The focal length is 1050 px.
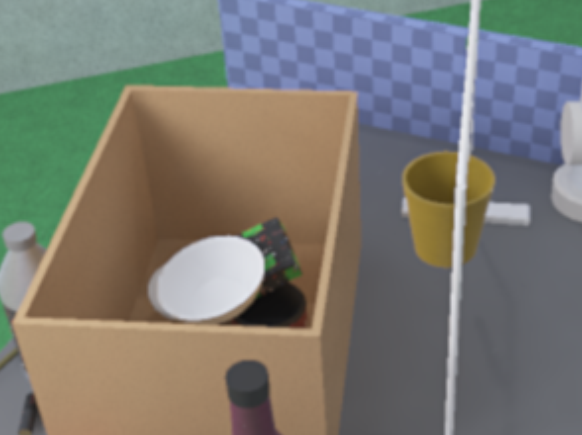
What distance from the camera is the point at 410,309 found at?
1.20 metres

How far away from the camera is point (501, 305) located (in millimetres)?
1192

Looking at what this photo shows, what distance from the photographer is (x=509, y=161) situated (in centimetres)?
141.0

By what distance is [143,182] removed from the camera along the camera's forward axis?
1248mm

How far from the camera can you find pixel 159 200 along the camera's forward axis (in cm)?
128.2

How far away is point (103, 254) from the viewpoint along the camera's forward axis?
1.11m

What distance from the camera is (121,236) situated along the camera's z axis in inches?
46.07
